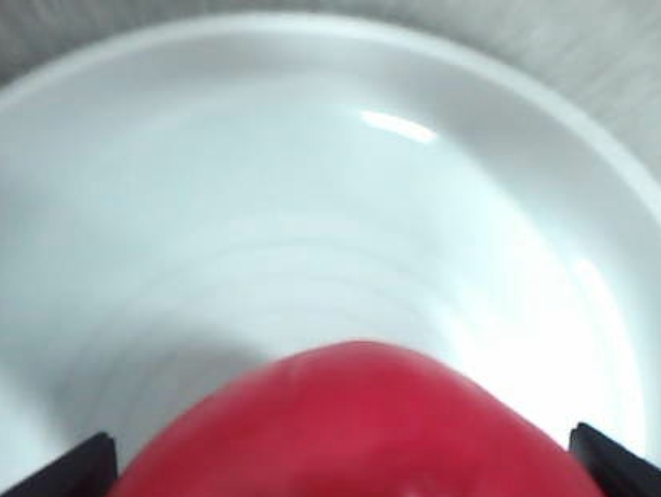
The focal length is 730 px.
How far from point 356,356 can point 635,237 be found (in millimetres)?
78

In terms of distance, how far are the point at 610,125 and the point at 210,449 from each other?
115 mm

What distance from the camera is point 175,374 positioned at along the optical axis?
0.150 m

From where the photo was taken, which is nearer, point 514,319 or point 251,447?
point 251,447

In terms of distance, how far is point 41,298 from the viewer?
146mm

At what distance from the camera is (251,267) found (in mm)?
150

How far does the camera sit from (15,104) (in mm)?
129

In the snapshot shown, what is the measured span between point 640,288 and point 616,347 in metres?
0.014

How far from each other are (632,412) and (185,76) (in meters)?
0.115

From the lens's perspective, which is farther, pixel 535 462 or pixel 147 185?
pixel 147 185

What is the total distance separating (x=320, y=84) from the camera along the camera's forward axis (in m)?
0.142

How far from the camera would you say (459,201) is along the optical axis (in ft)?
0.495

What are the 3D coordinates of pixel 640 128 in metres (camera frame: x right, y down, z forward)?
(0.067, -0.026, 0.158)

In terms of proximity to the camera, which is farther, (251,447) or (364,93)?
(364,93)

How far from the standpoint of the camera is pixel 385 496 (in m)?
0.075

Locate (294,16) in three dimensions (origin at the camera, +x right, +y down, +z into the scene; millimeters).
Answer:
(-6, -41, 131)

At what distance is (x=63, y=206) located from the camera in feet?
0.472

